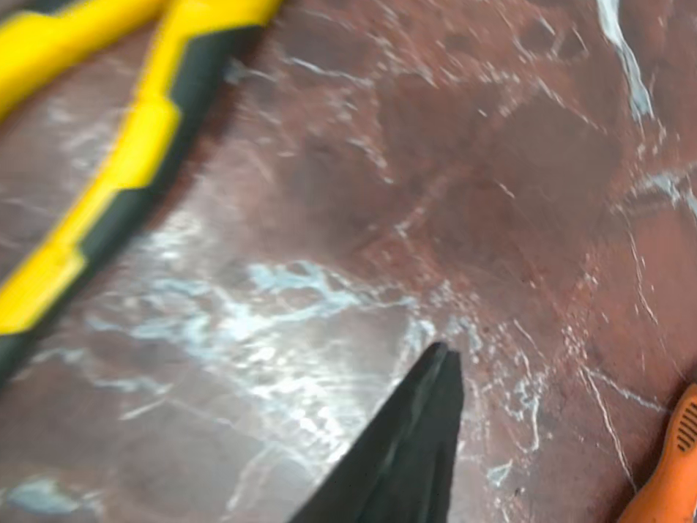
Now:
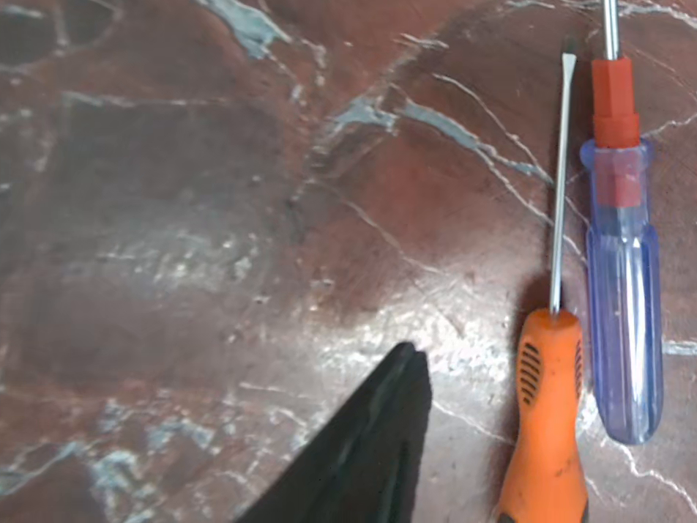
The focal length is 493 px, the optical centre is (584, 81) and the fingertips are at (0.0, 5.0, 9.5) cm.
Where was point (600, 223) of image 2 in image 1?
out of view
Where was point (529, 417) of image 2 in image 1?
[677, 462]
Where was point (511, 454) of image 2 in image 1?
[634, 492]
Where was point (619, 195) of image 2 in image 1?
out of view
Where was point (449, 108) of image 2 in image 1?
out of view
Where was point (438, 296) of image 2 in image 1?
[644, 333]
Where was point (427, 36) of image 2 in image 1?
out of view
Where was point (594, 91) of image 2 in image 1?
out of view
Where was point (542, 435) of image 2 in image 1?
[683, 482]
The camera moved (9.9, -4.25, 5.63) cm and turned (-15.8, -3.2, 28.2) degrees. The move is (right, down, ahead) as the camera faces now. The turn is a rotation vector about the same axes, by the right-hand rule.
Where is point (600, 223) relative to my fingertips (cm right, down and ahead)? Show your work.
In image 1: out of view, so can't triangulate
Depth ≈ 14.0 cm
Right of the camera ≈ 0.5 cm
Down from the camera ≈ 3.8 cm
Offset = (right, down, depth) - fingertips = (0.5, 3.8, 14.0) - (0.0, 5.0, 9.5) = (0.5, -1.2, 4.5) cm
Is that point where the fingertips would close? no
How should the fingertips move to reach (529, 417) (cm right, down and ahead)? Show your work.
In image 1: (677, 462)
Lens distortion: small
Without the rotation = (677, 462) rotated by (15.8, 3.2, -28.2) degrees = (810, 208)
Parallax in x = 810 - 529 = 281 px
Pixels from centre = 810 - 584 = 226 px
Depth = (focal length × move right - pixels from centre × move ahead) / parallax = (493 × 9.9 - 226 × 5.63) / 281 = (4880.7 - 1272.38) / 281 = 3608.32 / 281 = 12.8 cm
Right of the camera ≈ -1.4 cm
Down from the camera ≈ 8.2 cm
Offset = (right, down, depth) - fingertips = (-1.4, 8.2, 12.8) - (0.0, 5.0, 9.5) = (-1.4, 3.2, 3.3) cm
Is that point where the fingertips would close? no
